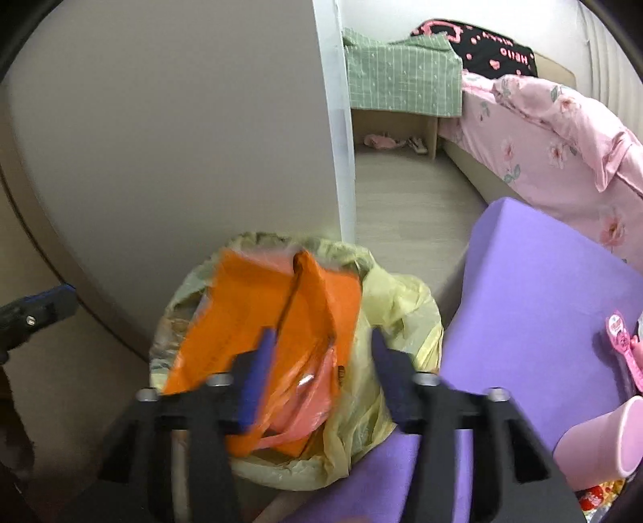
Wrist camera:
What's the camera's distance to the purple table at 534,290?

16.4 centimeters

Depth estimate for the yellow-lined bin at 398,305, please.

17.8 centimeters

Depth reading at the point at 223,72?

13.0 centimeters

